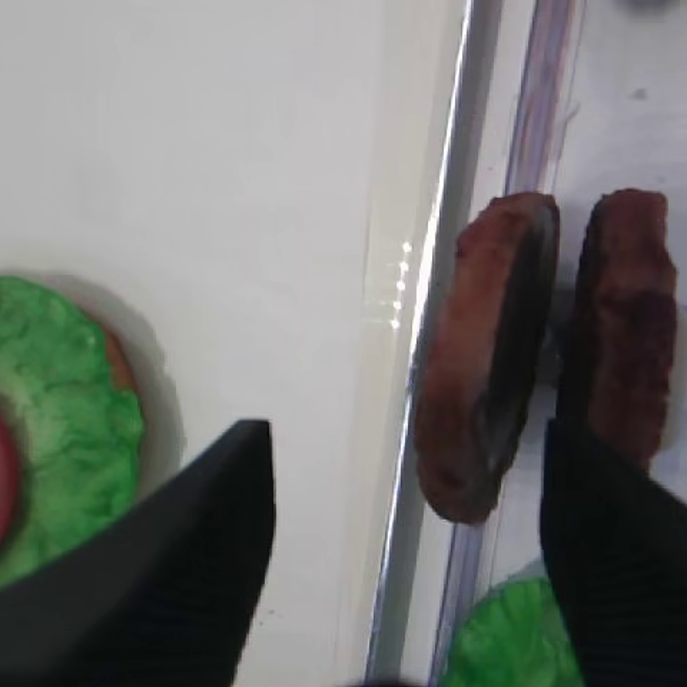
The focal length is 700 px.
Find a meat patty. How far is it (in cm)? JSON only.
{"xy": [483, 357], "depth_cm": 14.5}
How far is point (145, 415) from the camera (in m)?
0.26
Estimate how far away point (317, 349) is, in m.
0.24
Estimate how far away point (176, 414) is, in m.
0.26
